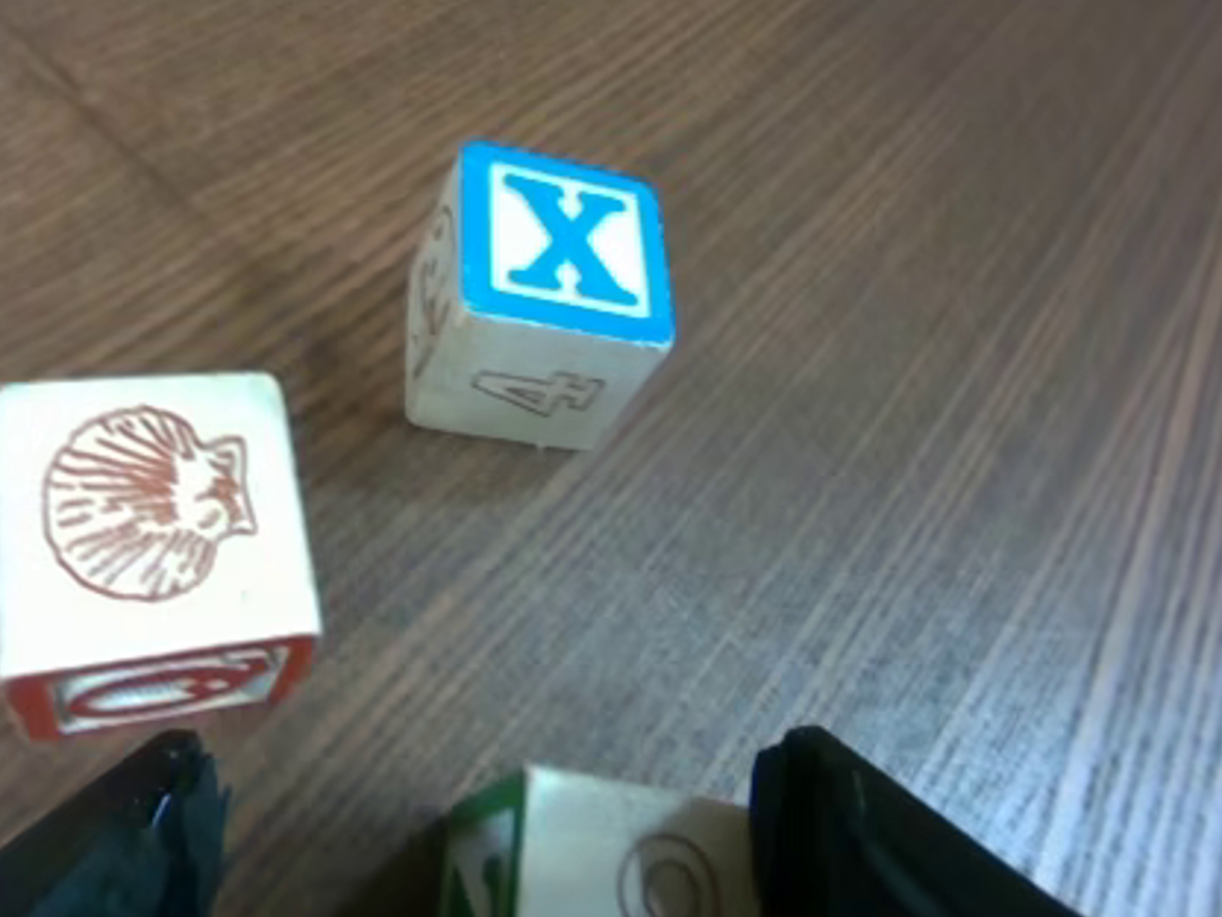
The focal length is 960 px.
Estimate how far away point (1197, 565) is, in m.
0.185
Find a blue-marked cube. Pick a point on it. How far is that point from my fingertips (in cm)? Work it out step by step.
Where the fingertips would meet: at (491, 782), depth ≈ 9.5 cm
Blue-marked cube: at (541, 321), depth ≈ 12.1 cm
Ahead = object depth − fingertip depth = 12.1 − 9.5 = 2.6 cm
Right of the fingertips ≈ 0.6 cm
Down from the fingertips ≈ -4.9 cm
Straight-line distance = √(ahead² + right² + down²) = √(2.6² + 0.6² + (-4.9)²) = 5.6 cm
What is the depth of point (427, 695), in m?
0.125
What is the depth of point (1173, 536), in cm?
18.7
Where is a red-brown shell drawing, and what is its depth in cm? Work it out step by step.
Position in the image: (142, 486)
Edge pixels: (46, 519), (244, 489)
Size in the image = √((244 − 46)² + (519 − 489)²) = 200 px
True size ≈ 1.9 cm
Depth = focal length × true size ÷ size in the image = 960 × 1.9 ÷ 200 = 9.1 cm
